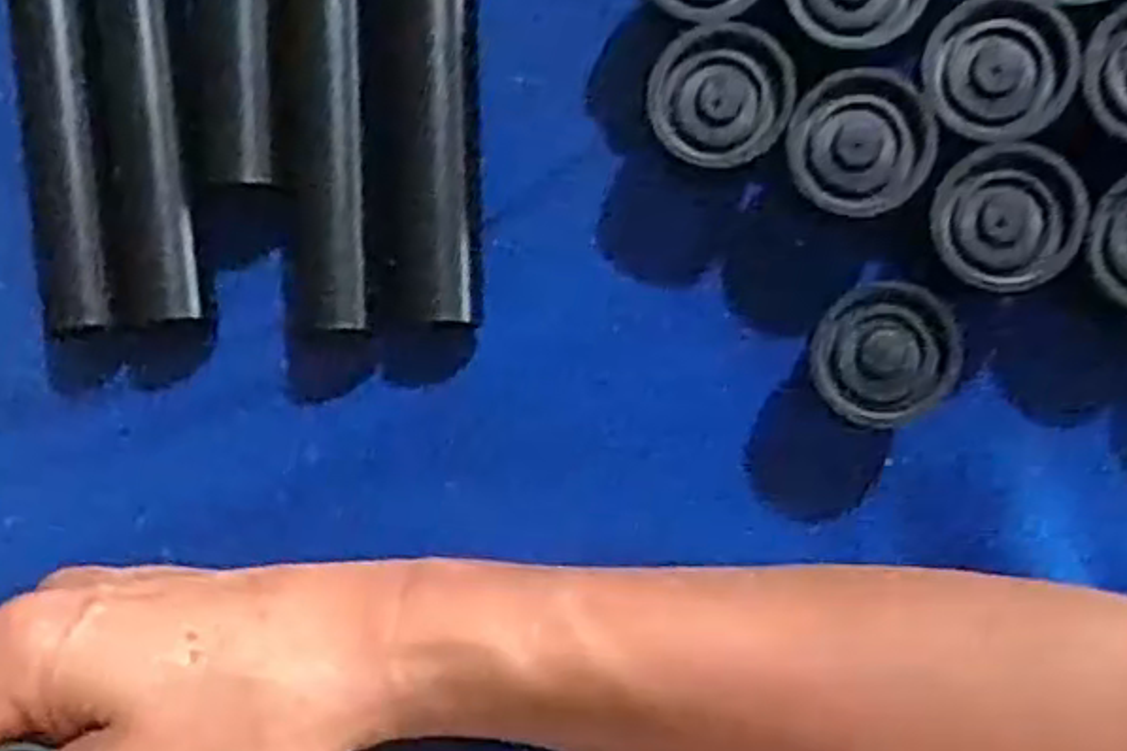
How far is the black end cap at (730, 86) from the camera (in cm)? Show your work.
Edge pixels: (645, 93), (797, 93)
True size ≈ 4.0 cm
Size in the image = 797 - 645 = 152 px
Focal length ≈ 1130 px
Depth = focal length × true size / size in the image = 1130 × 4.0 / 152 = 29.7 cm
